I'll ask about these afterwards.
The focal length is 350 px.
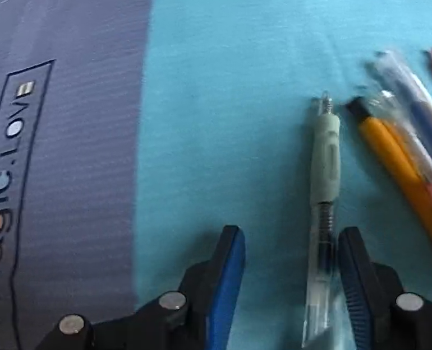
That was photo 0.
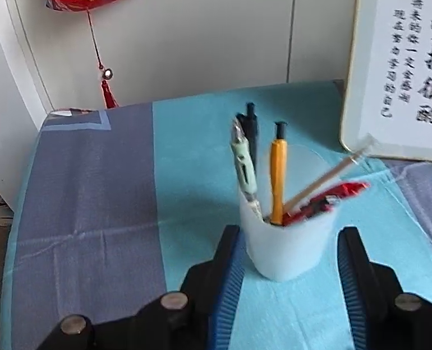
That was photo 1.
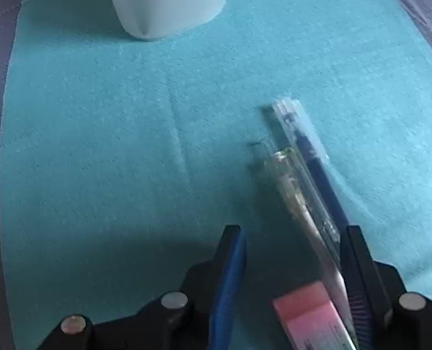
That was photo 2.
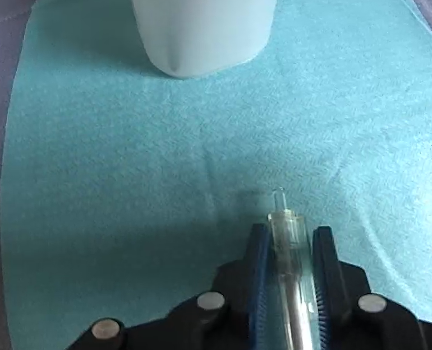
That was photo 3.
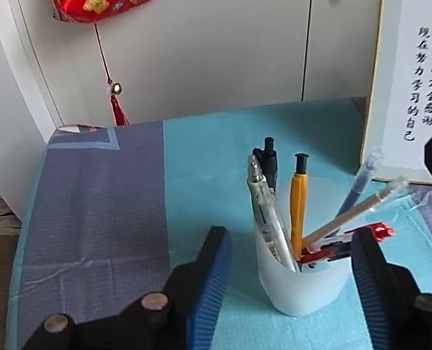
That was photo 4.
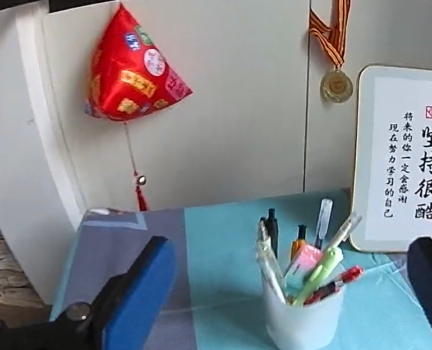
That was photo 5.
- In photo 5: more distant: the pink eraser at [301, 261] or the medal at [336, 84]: The medal
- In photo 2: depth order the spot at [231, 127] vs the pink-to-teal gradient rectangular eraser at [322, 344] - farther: The spot at [231, 127]
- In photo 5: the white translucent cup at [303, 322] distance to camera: 27.1 cm
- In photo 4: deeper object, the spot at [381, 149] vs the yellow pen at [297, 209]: The spot at [381, 149]
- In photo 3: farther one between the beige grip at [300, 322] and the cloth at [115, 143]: The cloth
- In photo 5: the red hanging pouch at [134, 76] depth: 50.9 cm
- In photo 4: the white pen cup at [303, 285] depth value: 21.3 cm
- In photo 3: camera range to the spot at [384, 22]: 17.2 cm
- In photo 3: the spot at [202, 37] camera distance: 13.7 cm
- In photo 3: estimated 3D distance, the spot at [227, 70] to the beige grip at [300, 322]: 11.7 cm
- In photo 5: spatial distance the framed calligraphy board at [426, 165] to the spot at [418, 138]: 3.7 cm
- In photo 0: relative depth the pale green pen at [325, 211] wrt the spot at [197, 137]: -2.7 cm
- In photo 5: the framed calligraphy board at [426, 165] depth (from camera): 37.2 cm
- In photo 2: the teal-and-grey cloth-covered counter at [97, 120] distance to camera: 16.1 cm
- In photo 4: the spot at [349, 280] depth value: 27.8 cm
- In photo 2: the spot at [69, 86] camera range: 17.1 cm
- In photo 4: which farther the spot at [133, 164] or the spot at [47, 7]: The spot at [47, 7]
